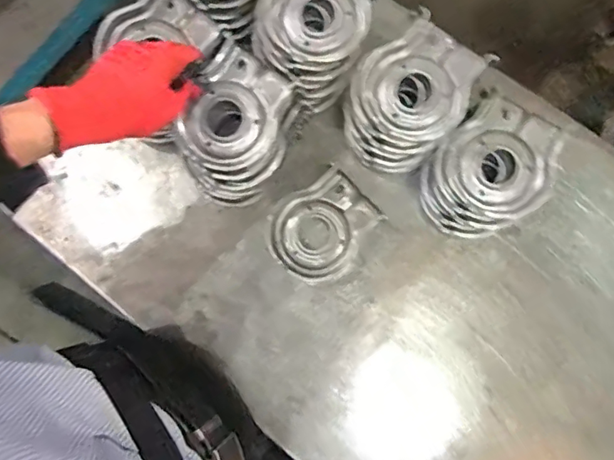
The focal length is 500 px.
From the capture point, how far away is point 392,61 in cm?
50.3

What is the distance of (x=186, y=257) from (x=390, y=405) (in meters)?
0.280

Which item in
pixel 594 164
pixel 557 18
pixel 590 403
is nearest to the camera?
pixel 590 403

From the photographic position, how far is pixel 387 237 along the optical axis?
0.566 metres

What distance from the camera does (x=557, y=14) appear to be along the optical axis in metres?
1.562

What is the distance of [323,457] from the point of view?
544mm

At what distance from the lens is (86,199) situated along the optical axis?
602 mm

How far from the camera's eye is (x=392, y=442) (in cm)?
54.6

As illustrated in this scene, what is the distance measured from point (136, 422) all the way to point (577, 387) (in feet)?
1.439

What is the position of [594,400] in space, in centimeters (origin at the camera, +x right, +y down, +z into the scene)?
(29.8, 17.6, 51.8)

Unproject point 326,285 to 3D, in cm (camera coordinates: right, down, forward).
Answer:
(2.2, 6.2, 56.3)

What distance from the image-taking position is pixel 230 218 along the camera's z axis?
1.915 feet

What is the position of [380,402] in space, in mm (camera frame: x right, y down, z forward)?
(80, 186, 552)

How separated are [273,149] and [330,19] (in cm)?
14.5

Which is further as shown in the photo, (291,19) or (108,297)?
(108,297)

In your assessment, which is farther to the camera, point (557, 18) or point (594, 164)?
point (557, 18)

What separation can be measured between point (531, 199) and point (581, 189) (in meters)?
0.123

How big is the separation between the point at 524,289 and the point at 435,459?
0.680ft

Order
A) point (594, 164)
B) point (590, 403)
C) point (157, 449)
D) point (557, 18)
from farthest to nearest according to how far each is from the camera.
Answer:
point (557, 18) → point (594, 164) → point (590, 403) → point (157, 449)

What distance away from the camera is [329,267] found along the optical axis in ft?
1.855

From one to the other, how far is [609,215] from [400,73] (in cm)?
30.0

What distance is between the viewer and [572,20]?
5.000 feet
